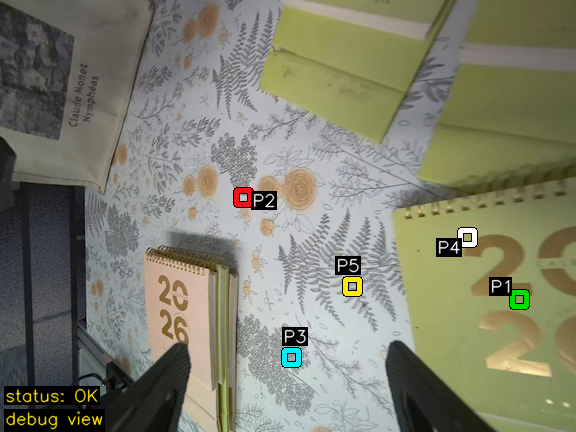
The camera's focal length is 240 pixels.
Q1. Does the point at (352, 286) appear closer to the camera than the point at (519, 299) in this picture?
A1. No

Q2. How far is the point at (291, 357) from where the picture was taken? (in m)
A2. Approximately 0.264 m.

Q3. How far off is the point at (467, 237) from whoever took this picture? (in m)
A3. Somewhere near 0.161 m.

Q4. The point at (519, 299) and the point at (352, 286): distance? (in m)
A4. Estimated: 0.110 m.

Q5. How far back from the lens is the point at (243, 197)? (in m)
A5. Roughly 0.294 m from the viewpoint.

